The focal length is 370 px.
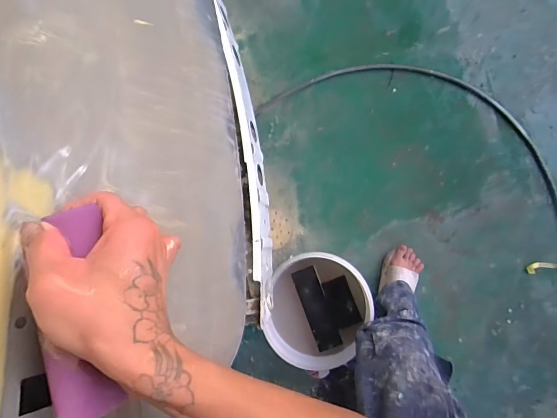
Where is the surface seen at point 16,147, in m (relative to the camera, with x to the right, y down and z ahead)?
(-0.172, -0.041, 0.258)

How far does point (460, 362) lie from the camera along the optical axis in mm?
1175

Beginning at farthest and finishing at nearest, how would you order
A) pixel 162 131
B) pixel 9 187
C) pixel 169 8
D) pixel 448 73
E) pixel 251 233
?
pixel 448 73 → pixel 251 233 → pixel 169 8 → pixel 162 131 → pixel 9 187

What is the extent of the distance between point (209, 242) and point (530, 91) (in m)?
1.24

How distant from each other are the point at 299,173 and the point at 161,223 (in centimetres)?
99.8

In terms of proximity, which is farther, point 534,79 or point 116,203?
point 534,79

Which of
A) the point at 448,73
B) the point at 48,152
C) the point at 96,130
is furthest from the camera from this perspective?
the point at 448,73

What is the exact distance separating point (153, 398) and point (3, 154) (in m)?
0.18

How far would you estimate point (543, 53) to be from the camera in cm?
118.4

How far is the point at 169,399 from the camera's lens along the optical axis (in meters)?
0.22

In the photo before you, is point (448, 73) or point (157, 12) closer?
point (157, 12)

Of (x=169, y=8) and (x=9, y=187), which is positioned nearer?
(x=9, y=187)

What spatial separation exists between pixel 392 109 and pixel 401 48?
221mm

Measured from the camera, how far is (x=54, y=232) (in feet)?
0.82

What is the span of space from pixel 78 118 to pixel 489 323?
1258 millimetres

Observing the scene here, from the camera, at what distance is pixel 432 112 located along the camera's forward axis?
1240 mm

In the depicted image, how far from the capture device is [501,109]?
3.857 ft

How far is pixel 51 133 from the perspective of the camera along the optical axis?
0.28m

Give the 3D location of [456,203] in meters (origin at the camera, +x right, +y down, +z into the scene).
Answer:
(0.597, -0.019, 1.211)

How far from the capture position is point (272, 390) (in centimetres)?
24.8

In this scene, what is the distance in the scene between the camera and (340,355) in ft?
3.26

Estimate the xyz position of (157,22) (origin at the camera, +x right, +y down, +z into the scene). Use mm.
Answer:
(-117, -181, 371)

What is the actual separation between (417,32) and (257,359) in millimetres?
1258
